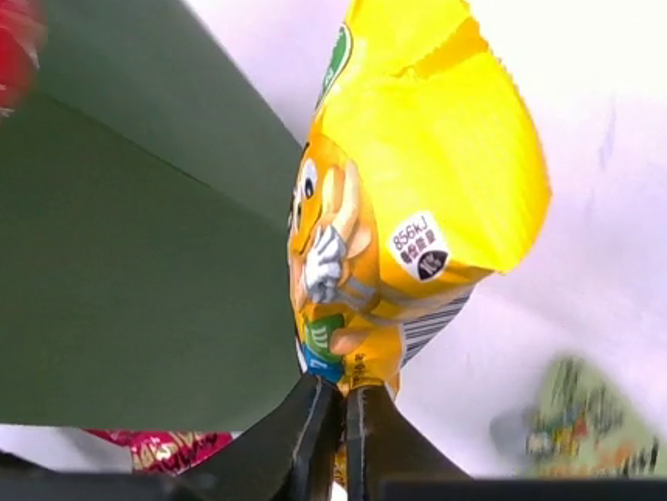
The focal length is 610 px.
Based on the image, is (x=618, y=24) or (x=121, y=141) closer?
(x=121, y=141)

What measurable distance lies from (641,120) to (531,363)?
149mm

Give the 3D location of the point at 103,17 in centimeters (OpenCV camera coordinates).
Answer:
(-6.1, -6.1, 17.0)

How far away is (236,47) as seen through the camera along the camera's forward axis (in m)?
0.466

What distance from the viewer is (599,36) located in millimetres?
354

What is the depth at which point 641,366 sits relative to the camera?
0.302 metres

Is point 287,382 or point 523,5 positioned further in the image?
point 523,5

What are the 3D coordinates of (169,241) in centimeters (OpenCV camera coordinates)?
(-5.0, -0.2, 18.9)

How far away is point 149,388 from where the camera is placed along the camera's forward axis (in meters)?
0.241

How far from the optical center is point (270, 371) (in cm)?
29.2

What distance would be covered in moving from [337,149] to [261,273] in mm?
130

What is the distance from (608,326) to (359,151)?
0.262 metres

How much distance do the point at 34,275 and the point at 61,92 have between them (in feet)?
0.181

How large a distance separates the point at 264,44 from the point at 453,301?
38.9cm

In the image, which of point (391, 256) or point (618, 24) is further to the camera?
point (618, 24)

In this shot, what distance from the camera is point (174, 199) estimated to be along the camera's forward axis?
0.586ft

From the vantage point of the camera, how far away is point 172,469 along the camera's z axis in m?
0.397

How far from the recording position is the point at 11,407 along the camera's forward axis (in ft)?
0.669

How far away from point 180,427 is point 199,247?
4.59 inches

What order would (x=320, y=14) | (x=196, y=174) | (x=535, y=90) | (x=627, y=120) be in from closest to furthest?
(x=196, y=174)
(x=627, y=120)
(x=535, y=90)
(x=320, y=14)

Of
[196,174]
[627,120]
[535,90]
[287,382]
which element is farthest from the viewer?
[535,90]

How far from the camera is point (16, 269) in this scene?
164mm

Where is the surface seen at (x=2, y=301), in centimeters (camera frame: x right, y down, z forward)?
(-9.0, 1.4, 16.9)
